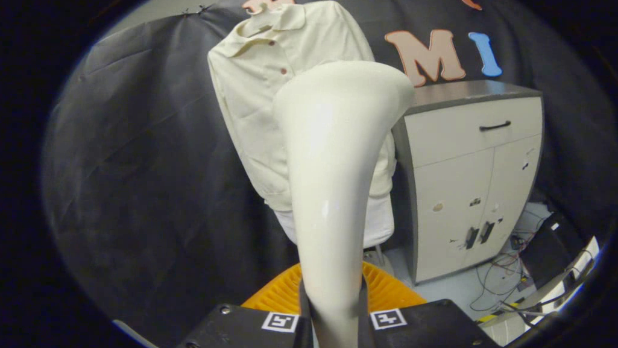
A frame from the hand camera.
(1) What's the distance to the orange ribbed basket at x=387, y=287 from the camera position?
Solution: 8.8 cm
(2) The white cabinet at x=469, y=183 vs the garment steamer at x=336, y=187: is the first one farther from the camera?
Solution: yes
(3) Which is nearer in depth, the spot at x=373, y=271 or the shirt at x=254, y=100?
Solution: the spot at x=373, y=271
